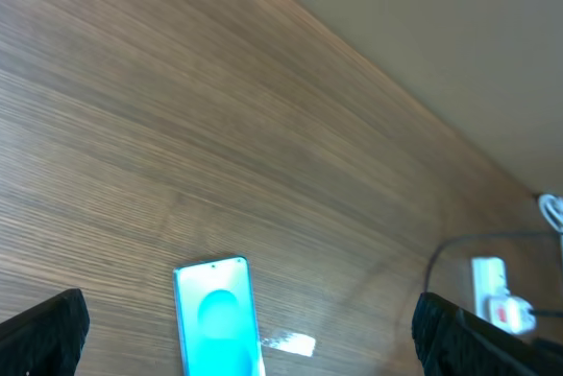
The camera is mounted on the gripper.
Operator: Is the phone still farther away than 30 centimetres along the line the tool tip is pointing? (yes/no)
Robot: no
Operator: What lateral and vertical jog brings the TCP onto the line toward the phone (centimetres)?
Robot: left 3.3 centimetres, down 15.7 centimetres
